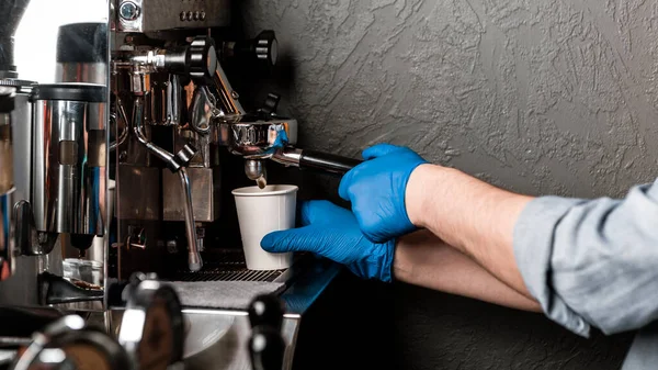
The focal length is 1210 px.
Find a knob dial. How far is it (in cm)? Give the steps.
Position in the image: (201, 58)
Opposite edges: (200, 79), (203, 37)
Size in the image = sqrt((203 - 200)**2 + (79 - 37)**2) = 42 px
Actual size ~ 4.6 cm
Distance = focal length * actual size / size in the image = 1210 * 4.6 / 42 = 132.5 cm
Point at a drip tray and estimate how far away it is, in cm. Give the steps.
Position in the image: (229, 269)
Opposite edges: (178, 271), (287, 271)
Size in the image = 287 - 178 = 109 px
Actual size ~ 13.4 cm
Distance = focal length * actual size / size in the image = 1210 * 13.4 / 109 = 148.8 cm
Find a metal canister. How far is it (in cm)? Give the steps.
Position in the image: (69, 158)
Opposite edges: (69, 83), (71, 239)
Size in the image = sqrt((71 - 69)**2 + (239 - 83)**2) = 156 px
Actual size ~ 15.6 cm
Distance = focal length * actual size / size in the image = 1210 * 15.6 / 156 = 121.0 cm
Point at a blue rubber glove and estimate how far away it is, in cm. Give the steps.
Position in the image: (335, 240)
Opposite edges: (270, 233), (392, 260)
Size in the image = sqrt((392 - 270)**2 + (260 - 233)**2) = 125 px
Actual size ~ 15.0 cm
Distance = focal length * actual size / size in the image = 1210 * 15.0 / 125 = 145.2 cm
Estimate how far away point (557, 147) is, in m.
1.596
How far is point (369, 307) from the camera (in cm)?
165.0
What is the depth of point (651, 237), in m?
1.074
